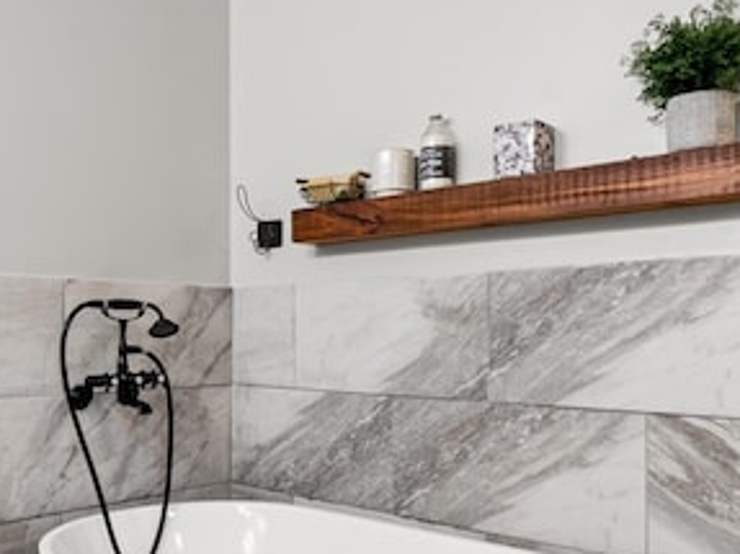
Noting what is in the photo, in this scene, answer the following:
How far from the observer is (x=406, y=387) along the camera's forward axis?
222cm

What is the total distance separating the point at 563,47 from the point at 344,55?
67 centimetres

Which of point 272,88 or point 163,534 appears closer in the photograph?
point 163,534

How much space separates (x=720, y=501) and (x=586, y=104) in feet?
3.02

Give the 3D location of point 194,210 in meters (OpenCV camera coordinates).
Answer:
(-0.57, -0.21, 2.54)

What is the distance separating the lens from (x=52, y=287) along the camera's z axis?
2.08 m

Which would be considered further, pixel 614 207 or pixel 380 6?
pixel 380 6

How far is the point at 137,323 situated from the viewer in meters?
2.30

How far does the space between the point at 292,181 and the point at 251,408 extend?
73cm

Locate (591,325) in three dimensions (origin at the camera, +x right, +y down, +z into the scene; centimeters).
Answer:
(49, 12, 195)

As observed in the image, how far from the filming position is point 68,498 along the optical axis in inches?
81.5

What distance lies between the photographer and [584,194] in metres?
1.89

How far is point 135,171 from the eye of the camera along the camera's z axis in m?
2.37

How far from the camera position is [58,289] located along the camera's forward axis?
208 centimetres

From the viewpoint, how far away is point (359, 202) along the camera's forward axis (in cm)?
227

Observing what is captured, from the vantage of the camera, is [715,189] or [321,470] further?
[321,470]

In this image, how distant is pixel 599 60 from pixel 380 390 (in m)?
0.98

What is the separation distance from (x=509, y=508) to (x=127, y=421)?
1068mm

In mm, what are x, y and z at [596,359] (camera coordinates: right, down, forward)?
(497, 193, 1934)

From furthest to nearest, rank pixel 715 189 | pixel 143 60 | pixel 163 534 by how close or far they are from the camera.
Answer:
pixel 143 60
pixel 163 534
pixel 715 189

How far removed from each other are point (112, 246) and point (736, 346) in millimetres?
1573

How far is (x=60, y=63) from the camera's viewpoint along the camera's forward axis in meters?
2.17

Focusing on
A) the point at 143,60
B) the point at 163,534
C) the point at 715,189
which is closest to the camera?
the point at 715,189
